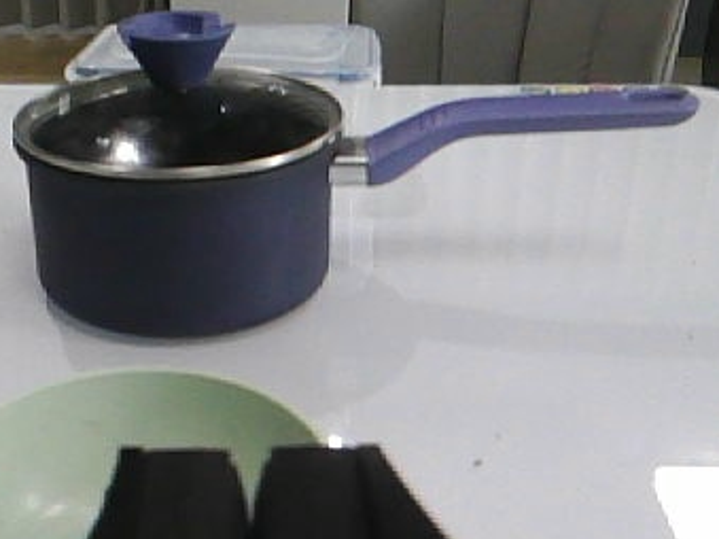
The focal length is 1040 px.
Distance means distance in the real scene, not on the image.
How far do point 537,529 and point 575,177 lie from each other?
38.2 centimetres

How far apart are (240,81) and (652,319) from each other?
0.251 meters

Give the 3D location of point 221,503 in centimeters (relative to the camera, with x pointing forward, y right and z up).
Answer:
(10.0, -1.3, -2.3)

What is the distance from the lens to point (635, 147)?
808mm

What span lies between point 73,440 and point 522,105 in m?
0.288

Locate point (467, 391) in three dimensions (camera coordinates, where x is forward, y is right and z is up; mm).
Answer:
(491, 49, -56)

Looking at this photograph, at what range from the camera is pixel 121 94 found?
1.811 feet

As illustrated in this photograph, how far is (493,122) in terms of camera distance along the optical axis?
1.771ft

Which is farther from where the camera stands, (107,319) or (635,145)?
(635,145)

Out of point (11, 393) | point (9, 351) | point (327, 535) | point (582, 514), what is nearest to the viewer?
point (327, 535)

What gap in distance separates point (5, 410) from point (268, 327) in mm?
187

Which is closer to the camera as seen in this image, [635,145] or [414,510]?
[414,510]

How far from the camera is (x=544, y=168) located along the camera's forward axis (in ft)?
2.491

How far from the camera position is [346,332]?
1.761ft

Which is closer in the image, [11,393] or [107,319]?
[11,393]

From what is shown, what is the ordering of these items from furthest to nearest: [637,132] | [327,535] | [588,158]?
[637,132]
[588,158]
[327,535]

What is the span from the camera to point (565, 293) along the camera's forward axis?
58.4 cm

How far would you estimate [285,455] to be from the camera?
112 mm

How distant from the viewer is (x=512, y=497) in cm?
42.4

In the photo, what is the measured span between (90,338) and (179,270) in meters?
0.064

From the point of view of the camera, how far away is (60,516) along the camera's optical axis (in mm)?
391

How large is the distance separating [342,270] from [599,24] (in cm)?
107.7

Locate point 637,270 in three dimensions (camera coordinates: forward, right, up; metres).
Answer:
(0.616, 0.155, 0.000)
